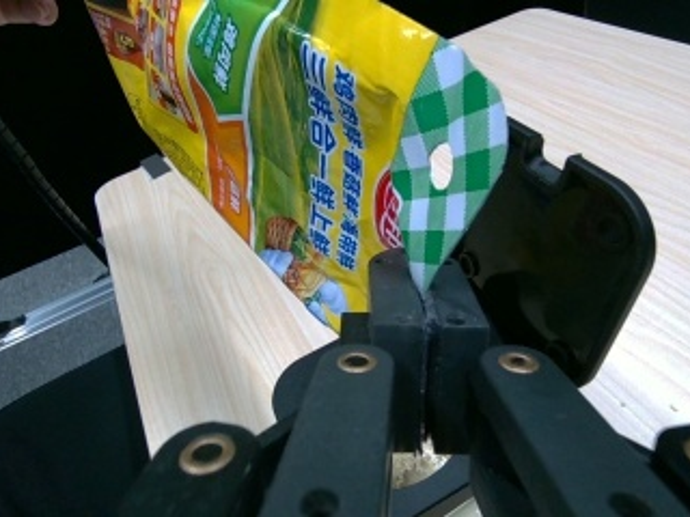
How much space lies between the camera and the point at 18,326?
1253mm

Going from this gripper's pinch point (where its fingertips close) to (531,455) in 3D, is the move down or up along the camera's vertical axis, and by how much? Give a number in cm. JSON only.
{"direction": "down", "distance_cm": 1.7}

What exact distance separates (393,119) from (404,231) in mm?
22

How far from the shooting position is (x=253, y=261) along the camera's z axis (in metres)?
0.359

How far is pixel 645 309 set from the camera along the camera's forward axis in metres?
0.262

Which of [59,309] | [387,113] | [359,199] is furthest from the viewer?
[59,309]

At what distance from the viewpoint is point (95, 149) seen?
1.062m

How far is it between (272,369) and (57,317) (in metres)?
1.201

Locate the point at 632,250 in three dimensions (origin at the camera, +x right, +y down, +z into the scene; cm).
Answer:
(6.7, -0.2, 10.5)

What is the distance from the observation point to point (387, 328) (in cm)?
7.8

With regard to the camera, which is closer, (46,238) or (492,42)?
(492,42)

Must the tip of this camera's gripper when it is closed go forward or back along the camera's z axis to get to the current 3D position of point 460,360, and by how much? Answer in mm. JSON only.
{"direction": "back", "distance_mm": 34}

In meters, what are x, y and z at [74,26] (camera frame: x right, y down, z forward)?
(-0.507, -0.436, 0.900)

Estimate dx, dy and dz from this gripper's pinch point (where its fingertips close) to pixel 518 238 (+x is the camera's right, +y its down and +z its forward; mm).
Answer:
(40, -13, 33)

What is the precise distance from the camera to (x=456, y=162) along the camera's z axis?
7.8 centimetres

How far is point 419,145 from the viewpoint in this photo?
80 mm

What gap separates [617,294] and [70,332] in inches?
53.10

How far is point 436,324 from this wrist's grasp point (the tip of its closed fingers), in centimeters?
3.3

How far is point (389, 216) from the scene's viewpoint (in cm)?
9.6

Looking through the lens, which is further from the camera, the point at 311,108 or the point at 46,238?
the point at 46,238

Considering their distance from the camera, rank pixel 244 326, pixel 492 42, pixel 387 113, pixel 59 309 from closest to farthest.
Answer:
pixel 387 113 → pixel 244 326 → pixel 492 42 → pixel 59 309

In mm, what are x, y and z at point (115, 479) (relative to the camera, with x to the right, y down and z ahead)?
(-166, 160, 346)

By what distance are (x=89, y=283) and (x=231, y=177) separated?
1345 mm

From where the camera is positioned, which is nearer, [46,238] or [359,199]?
[359,199]

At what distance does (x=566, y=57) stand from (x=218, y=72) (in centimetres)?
48.8

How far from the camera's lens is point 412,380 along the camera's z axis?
3.11 inches

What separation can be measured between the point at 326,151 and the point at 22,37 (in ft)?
3.391
